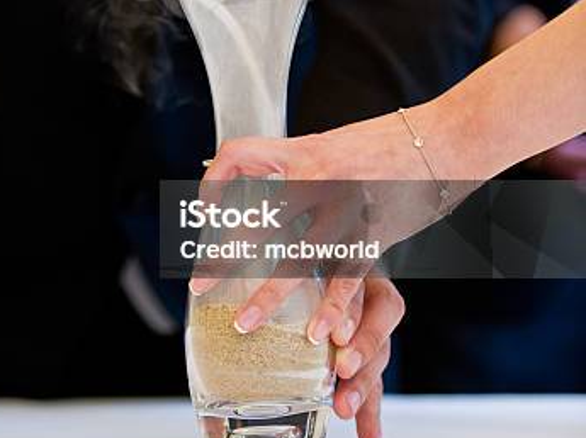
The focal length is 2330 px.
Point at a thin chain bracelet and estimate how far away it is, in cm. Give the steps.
Position in the image: (428, 165)
Edge pixels: (401, 107), (450, 213)
Span in the image = sqrt((450 - 401)^2 + (213 - 107)^2) = 117 px
True span: about 5.4 cm
Depth = focal length * true span / span in the image = 2330 * 5.4 / 117 = 107.5 cm
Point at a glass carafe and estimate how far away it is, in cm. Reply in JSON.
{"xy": [279, 355], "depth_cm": 103.9}
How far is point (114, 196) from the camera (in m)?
1.541
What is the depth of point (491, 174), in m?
1.085
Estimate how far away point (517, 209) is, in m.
1.132
